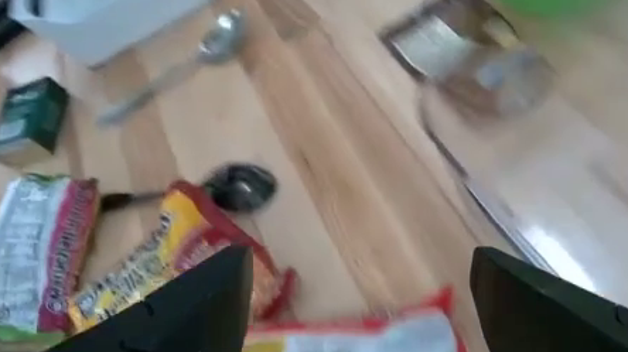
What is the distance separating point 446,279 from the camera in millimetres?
270

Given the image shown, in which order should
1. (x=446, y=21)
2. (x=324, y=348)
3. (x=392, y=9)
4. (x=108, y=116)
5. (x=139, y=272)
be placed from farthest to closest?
(x=108, y=116) → (x=392, y=9) → (x=446, y=21) → (x=139, y=272) → (x=324, y=348)

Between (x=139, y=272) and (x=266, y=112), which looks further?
(x=266, y=112)

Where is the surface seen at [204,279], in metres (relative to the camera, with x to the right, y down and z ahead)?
(-0.020, 0.019, 0.082)

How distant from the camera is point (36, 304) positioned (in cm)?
34.5

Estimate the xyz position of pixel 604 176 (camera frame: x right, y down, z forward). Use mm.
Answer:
(170, 0, 264)

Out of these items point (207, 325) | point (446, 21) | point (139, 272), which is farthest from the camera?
point (446, 21)

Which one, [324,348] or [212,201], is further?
[212,201]

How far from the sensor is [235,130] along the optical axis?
15.14 inches

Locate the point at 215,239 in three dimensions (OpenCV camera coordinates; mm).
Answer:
(-64, 41, 299)

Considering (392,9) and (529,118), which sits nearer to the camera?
(529,118)

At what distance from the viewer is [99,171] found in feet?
1.387

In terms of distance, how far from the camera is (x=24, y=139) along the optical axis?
43.7 centimetres

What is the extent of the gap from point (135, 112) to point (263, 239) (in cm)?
20.7

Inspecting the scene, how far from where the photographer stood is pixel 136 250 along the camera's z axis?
30.4 cm

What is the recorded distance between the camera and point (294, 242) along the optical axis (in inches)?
12.50

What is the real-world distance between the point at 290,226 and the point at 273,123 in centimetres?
9.4

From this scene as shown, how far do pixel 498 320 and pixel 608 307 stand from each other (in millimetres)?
22

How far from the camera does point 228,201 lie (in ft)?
1.123

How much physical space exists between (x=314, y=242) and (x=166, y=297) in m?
0.240

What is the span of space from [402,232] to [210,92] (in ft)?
0.739

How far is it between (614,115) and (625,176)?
4.2 centimetres

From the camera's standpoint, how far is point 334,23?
0.400m
